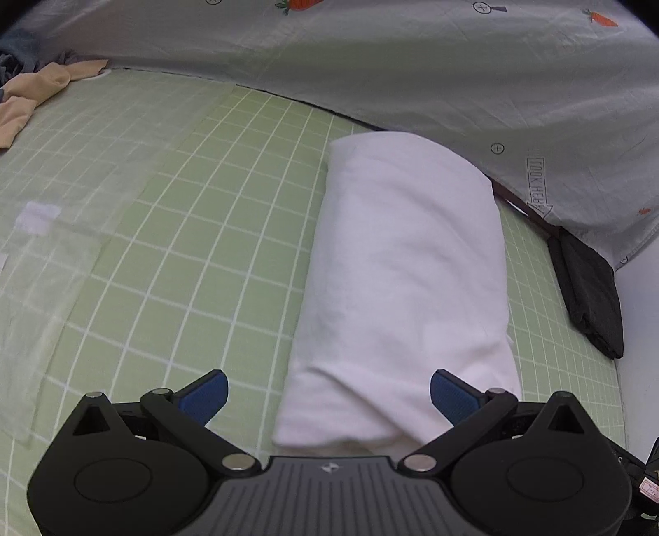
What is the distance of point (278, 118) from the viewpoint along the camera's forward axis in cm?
39.8

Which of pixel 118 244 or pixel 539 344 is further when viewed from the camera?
pixel 539 344

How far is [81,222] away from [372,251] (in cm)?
26.7

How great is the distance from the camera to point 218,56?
380mm

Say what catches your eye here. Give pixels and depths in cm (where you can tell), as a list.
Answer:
- folded black garment (589, 297): 43.0 cm
- green checked sheet (206, 231): 25.7 cm
- folded white garment (404, 272)
- beige garment (37, 99)
- carrot-print sheet (412, 62): 36.7 cm

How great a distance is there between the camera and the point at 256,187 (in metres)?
0.31

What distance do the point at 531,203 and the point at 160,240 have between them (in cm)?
64.4

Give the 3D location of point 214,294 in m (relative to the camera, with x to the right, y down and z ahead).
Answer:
(-0.089, -0.005, 0.232)

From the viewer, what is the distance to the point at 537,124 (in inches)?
15.23

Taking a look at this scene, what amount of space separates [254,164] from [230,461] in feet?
1.10

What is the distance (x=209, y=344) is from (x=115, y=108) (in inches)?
15.67

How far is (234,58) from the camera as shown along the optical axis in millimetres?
387

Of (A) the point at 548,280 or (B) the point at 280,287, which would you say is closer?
(B) the point at 280,287

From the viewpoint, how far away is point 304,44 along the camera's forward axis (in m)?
0.36

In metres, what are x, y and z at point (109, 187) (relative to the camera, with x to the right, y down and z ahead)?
(-0.223, -0.116, 0.241)

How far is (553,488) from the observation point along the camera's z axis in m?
0.04

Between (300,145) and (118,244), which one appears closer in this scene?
(118,244)

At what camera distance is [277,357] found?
0.738 ft
